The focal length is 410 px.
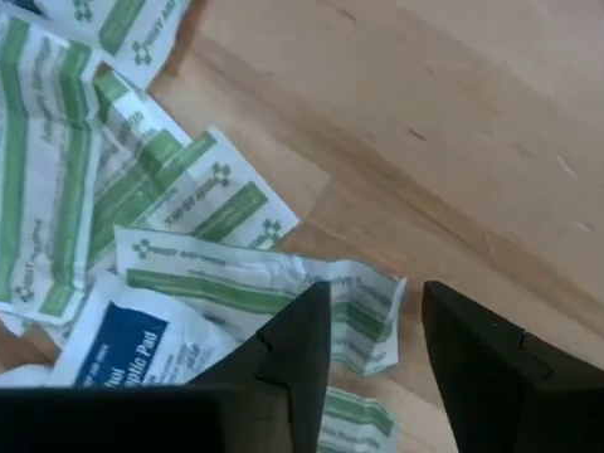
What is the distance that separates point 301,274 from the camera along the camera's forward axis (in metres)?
0.11

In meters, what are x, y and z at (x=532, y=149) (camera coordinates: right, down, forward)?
(0.057, -0.019, 0.095)

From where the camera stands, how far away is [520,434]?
5.6cm

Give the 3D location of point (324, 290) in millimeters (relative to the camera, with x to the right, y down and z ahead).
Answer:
(6, 15, 98)

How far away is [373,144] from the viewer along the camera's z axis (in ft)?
0.34

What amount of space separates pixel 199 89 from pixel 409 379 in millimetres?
100

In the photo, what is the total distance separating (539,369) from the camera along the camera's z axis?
0.188 ft

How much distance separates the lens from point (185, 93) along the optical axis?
0.11 metres

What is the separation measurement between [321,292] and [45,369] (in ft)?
0.33

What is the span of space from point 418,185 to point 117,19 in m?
0.09

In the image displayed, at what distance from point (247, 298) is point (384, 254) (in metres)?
0.04

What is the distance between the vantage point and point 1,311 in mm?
137

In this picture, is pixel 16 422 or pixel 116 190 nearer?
pixel 16 422

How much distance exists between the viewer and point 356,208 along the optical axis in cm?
10.8

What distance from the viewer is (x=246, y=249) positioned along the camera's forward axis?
115mm

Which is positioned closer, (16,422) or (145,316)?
(16,422)

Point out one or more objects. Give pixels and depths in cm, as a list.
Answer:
- blue panel (122, 359): 12.7 cm
- green-and-white strip packet (205, 206): 11.4 cm

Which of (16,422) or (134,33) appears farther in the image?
(134,33)
